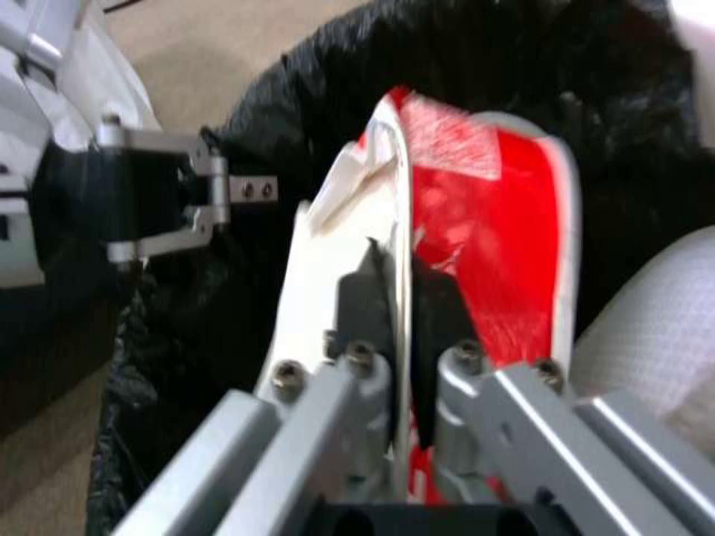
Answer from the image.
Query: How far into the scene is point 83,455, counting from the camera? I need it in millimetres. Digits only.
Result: 577
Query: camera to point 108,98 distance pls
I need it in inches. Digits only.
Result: 17.2
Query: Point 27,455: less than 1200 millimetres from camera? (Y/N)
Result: Y.
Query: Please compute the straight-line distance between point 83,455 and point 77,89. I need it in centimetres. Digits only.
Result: 43.4
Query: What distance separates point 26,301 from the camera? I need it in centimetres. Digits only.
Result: 43.9
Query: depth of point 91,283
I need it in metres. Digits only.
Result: 0.474
